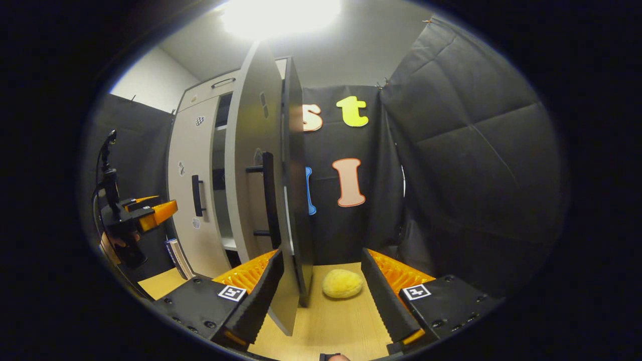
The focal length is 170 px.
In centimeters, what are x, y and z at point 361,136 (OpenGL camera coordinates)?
(27.6, 38.2, -105.9)

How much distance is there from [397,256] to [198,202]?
1140mm

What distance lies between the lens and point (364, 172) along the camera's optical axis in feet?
3.433

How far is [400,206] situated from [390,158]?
377mm

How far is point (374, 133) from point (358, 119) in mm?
170

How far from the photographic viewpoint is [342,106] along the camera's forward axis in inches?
42.13

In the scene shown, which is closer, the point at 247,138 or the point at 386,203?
the point at 247,138

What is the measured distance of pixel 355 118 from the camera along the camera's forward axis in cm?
107.2

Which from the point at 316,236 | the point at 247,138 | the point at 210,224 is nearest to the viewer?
the point at 247,138

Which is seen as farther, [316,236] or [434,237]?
[316,236]

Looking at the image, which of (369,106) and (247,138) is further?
(369,106)

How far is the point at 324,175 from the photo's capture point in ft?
3.324

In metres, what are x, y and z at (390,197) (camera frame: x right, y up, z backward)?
(0.456, -0.098, -1.001)

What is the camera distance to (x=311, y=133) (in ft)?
3.351

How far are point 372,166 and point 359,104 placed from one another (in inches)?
22.27

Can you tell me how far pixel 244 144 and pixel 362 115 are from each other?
109.6 cm

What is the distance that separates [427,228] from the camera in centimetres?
69.9

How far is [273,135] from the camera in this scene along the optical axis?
35.7cm

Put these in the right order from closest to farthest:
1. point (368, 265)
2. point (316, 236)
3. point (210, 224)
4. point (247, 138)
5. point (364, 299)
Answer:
point (368, 265) < point (247, 138) < point (210, 224) < point (364, 299) < point (316, 236)

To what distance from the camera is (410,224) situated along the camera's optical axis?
2.871 feet

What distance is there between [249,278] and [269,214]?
12.0 cm

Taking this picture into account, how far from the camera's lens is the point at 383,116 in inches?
41.45

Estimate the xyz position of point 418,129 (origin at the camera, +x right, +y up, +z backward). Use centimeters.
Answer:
(49.2, 32.0, -67.4)
